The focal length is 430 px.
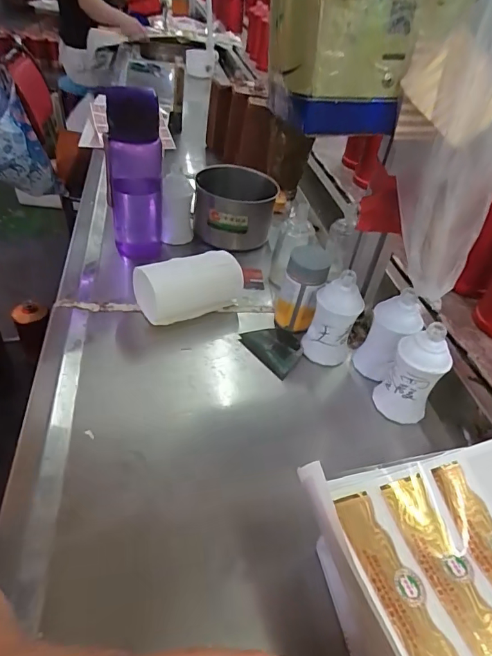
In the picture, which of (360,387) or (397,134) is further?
(360,387)

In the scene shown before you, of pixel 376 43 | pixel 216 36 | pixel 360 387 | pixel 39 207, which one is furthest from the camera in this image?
pixel 216 36

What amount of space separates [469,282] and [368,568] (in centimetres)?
47.5

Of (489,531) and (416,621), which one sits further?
(489,531)

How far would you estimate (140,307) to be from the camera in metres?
0.583

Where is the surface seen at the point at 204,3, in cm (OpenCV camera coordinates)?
(-21.1, -165.4, 219.5)

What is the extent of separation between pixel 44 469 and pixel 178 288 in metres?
0.260

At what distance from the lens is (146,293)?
1.849 feet

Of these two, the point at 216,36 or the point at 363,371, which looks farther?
the point at 216,36

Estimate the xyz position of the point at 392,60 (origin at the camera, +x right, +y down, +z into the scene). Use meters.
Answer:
(0.118, -0.215, 0.347)

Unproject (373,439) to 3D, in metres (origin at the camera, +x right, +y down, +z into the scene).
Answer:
(0.148, 0.129, 0.499)

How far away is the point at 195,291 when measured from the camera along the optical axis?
569 millimetres

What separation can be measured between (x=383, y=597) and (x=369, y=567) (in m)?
0.019

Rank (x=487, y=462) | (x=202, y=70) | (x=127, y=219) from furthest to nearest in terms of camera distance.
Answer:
(x=202, y=70) > (x=127, y=219) > (x=487, y=462)

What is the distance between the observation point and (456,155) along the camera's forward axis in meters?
0.355

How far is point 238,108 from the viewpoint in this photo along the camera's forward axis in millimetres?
956

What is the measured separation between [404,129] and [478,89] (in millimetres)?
65

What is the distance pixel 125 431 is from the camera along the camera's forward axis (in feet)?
1.566

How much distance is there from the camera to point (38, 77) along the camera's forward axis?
1.385m

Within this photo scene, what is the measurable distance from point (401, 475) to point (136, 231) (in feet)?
1.648

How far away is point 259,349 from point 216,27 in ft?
7.713

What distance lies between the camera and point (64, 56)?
7.528 feet

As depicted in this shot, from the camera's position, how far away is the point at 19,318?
1.106 m
